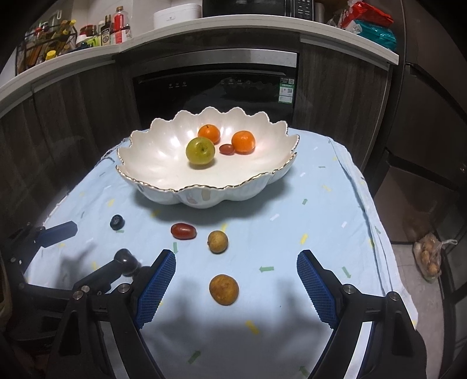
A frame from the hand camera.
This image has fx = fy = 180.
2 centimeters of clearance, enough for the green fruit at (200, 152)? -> No
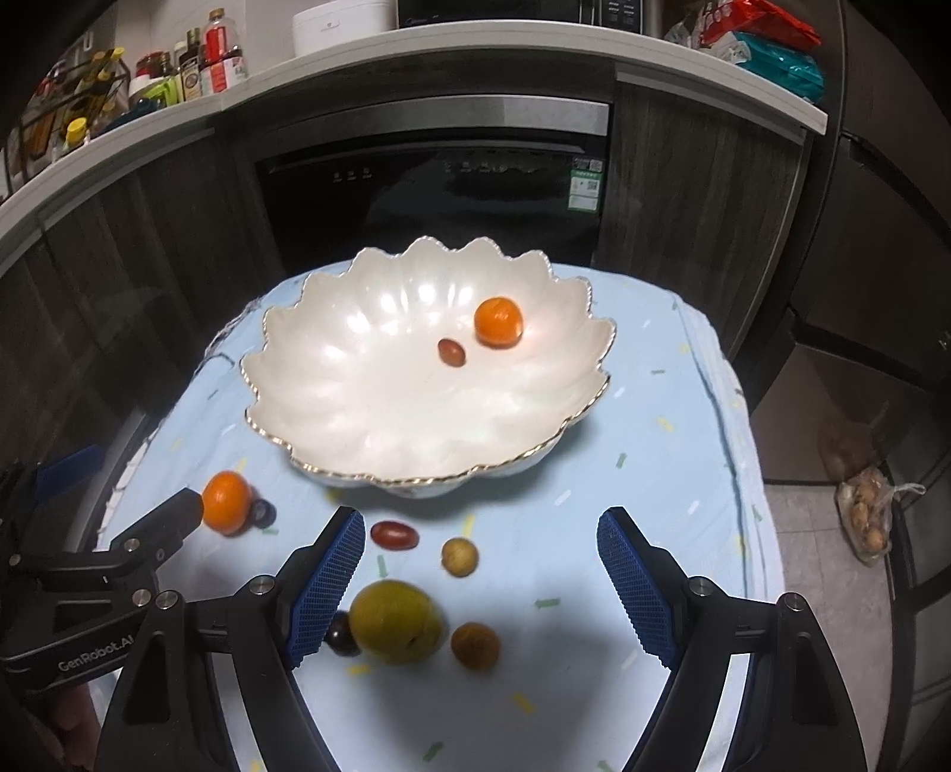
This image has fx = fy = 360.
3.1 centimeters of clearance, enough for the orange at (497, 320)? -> No
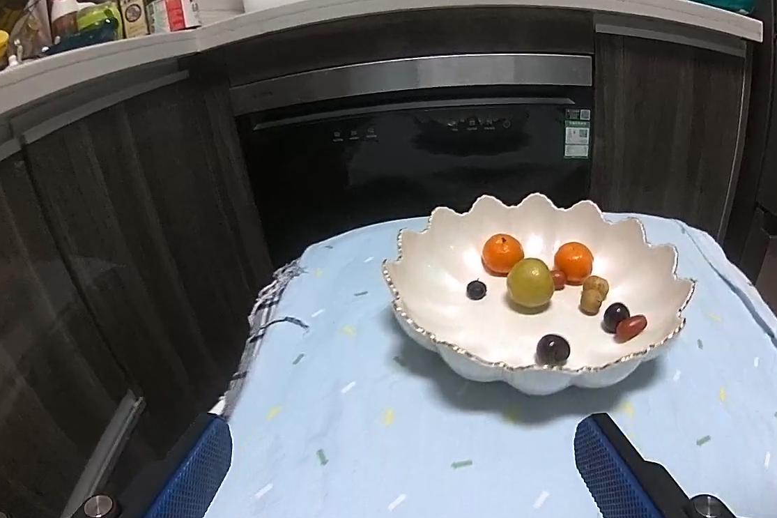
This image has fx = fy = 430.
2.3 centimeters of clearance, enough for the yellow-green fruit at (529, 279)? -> No
